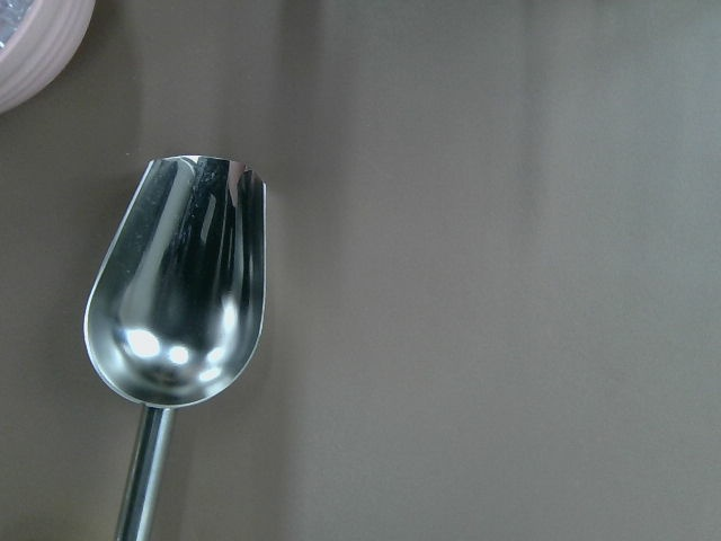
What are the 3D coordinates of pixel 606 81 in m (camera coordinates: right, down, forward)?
(0.150, -0.115, 0.319)

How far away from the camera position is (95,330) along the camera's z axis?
0.286 metres

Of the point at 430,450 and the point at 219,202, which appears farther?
the point at 430,450

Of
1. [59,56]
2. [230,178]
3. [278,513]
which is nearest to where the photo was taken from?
[59,56]

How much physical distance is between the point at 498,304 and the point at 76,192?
0.895 ft

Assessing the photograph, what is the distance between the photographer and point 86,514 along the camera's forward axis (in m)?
0.334

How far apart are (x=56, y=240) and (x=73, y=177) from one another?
41 mm

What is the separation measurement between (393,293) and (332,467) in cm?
11.7

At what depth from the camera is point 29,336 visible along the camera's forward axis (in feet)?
1.078

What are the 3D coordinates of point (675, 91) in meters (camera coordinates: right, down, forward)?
(0.193, -0.109, 0.319)

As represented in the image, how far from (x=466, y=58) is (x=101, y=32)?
8.85 inches

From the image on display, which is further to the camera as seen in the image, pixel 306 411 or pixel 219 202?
pixel 306 411

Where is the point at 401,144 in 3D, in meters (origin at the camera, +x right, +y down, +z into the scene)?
(0.025, -0.077, 0.322)

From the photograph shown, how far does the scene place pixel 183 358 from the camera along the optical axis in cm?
29.1

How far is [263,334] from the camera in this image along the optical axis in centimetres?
32.8

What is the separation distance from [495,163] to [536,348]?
0.388 feet

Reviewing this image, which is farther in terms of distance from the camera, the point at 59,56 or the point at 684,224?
the point at 684,224

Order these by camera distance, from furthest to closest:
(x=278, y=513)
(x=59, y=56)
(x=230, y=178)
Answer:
(x=278, y=513) → (x=230, y=178) → (x=59, y=56)

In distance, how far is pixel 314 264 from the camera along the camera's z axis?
32.6 cm

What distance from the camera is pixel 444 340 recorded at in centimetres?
32.7

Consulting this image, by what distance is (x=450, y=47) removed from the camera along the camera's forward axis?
0.319 metres

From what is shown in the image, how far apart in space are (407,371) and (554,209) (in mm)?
137

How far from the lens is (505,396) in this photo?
32.9 centimetres
